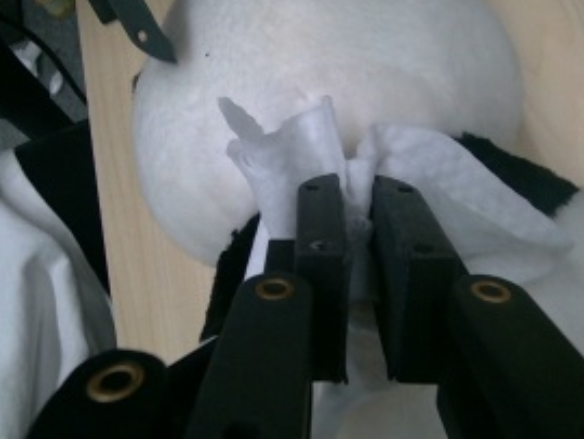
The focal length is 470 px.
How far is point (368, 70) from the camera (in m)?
0.128
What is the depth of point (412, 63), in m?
0.131
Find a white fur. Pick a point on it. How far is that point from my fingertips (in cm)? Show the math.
Where the fingertips would meet: at (343, 206), depth ≈ 11.2 cm
White fur: at (321, 14), depth ≈ 13.3 cm
Forward = object depth − fingertip depth = 13.3 − 11.2 = 2.1 cm
Right of the fingertips ≈ -0.5 cm
Down from the fingertips ≈ -5.3 cm
Distance = √(forward² + right² + down²) = √(2.1² + (-0.5)² + (-5.3)²) = 5.7 cm
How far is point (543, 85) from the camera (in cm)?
22.8
